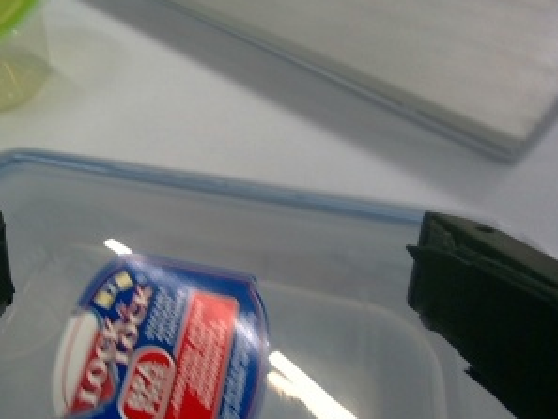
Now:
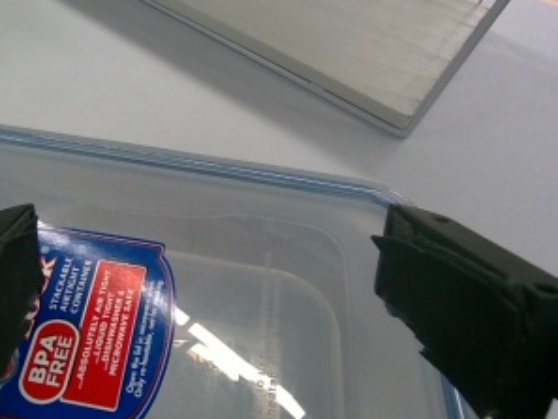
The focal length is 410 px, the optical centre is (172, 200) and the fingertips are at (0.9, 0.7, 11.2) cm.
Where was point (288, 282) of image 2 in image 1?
[386, 320]
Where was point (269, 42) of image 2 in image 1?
[357, 65]
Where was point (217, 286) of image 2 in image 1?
[311, 321]
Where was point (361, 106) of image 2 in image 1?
[463, 129]
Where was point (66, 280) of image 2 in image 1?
[162, 311]
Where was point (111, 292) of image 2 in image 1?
[204, 323]
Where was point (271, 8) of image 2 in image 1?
[359, 30]
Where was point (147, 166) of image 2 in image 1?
[231, 195]
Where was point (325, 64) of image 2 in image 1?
[420, 86]
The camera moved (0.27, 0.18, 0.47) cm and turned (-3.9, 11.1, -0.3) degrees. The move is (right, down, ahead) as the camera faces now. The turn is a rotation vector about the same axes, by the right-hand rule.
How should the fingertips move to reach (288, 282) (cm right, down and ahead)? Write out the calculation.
In image 1: (386, 320)
Lens distortion: small
Corrected for the turn = (386, 320) rotated by (3.9, -11.1, 0.3) degrees = (290, 283)
Parallax in x = 290 - 288 = 2 px, too small to triangulate
Estimated depth: about 18.9 cm
Right of the camera = (x - centre x) * depth / focal length = (288 - 172) * 18.9 / 410 = 5.3 cm
Down from the camera = (y - centre y) * depth / focal length = (282 - 200) * 18.9 / 410 = 3.8 cm
From the fingertips = (right, down, depth) - fingertips = (5.3, 3.8, 18.9) - (0.9, 0.7, 11.2) = (4.4, 3.1, 7.7) cm
Between the fingers? no
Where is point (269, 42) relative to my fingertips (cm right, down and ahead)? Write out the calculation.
In image 1: (357, 65)
Lens distortion: small
Corrected for the turn = (357, 65) rotated by (3.9, -11.1, 0.3) degrees = (272, 44)
Parallax in x = 272 - 269 = 3 px, too small to triangulate
Estimated depth: about 26.4 cm
Right of the camera = (x - centre x) * depth / focal length = (269 - 172) * 26.4 / 410 = 6.2 cm
Down from the camera = (y - centre y) * depth / focal length = (42 - 200) * 26.4 / 410 = -10.2 cm
From the fingertips = (right, down, depth) - fingertips = (6.2, -10.2, 26.4) - (0.9, 0.7, 11.2) = (5.3, -10.9, 15.2) cm
Between the fingers? no
